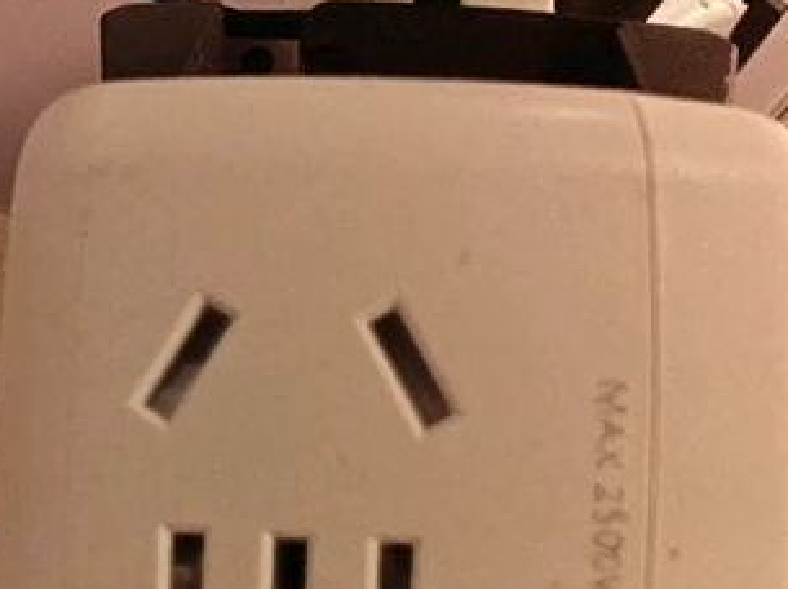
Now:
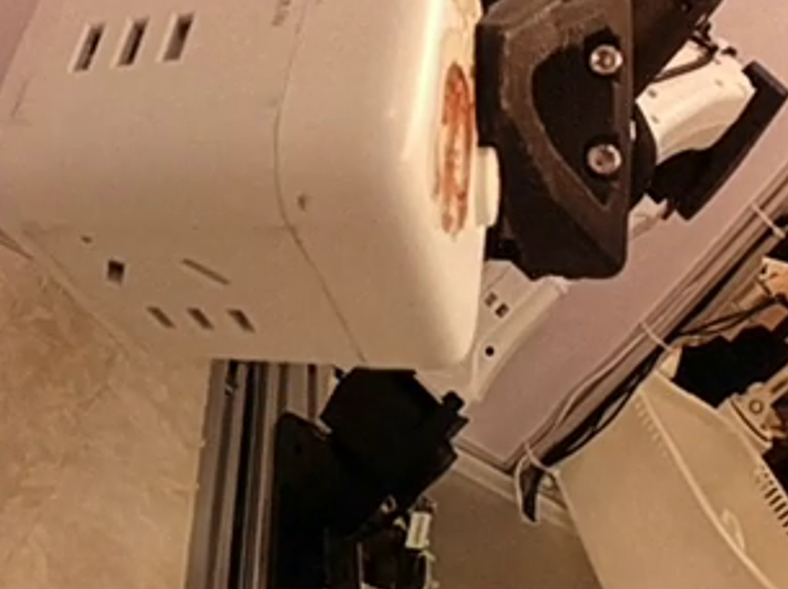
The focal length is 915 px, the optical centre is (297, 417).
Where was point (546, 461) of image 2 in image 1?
hidden
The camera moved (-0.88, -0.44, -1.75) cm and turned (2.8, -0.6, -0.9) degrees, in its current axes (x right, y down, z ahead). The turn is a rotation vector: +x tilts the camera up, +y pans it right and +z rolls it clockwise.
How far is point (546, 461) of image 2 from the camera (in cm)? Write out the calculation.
Same point in image 1: hidden, so can't triangulate
Depth ≈ 90.6 cm
